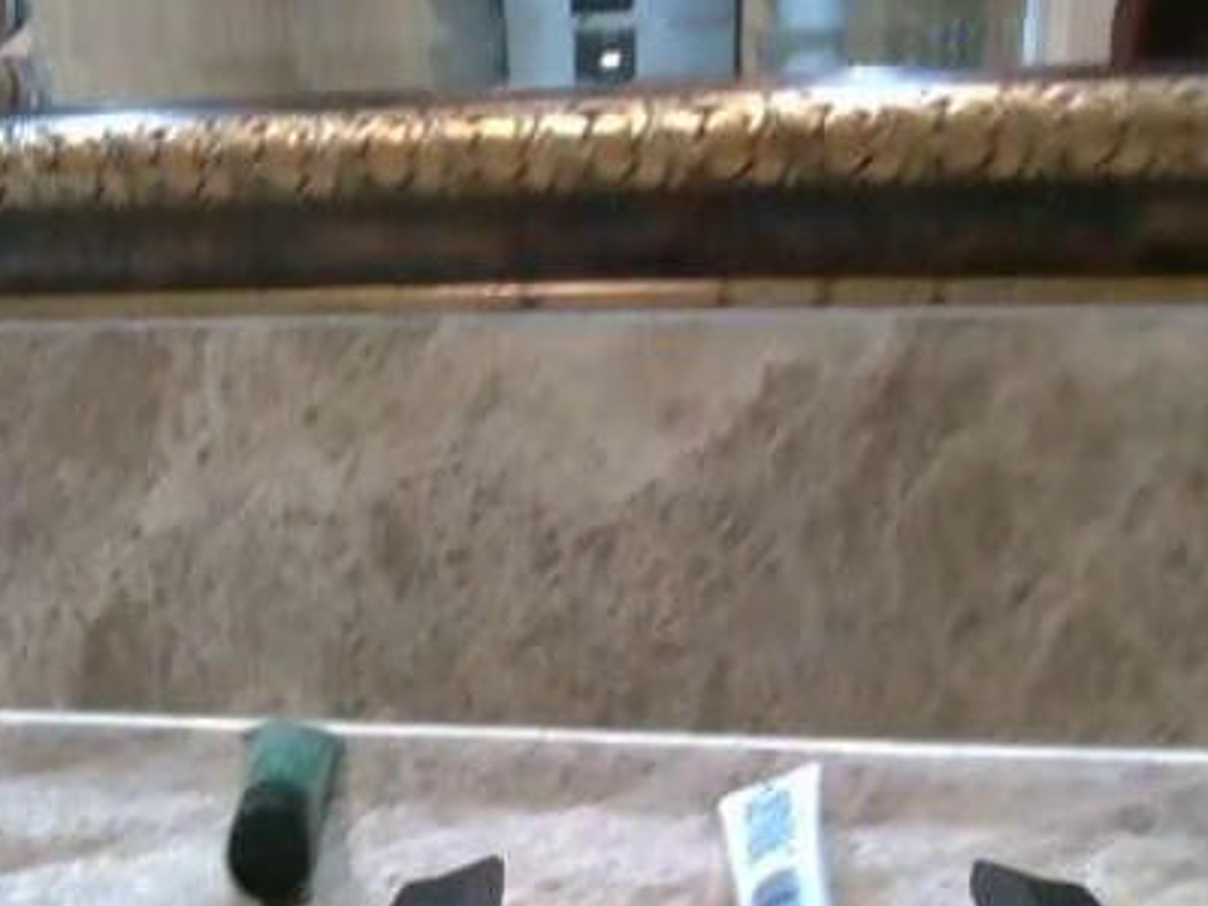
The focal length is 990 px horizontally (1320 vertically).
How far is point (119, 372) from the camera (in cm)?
38.0
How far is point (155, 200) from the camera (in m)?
0.355
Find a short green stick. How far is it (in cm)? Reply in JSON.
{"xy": [282, 804], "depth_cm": 29.5}
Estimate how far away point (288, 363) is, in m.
0.372
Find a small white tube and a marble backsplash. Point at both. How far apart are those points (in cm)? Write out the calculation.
Small white tube: at (777, 877), depth: about 26.8 cm
Marble backsplash: at (681, 520), depth: about 36.6 cm
Gap across the image: about 8.1 cm
Depth gap = 36.6 - 26.8 = 9.8 cm
Distance = sqrt(gap across the image^2 + depth gap^2) = sqrt(8.1^2 + 9.8^2) = 12.7 cm
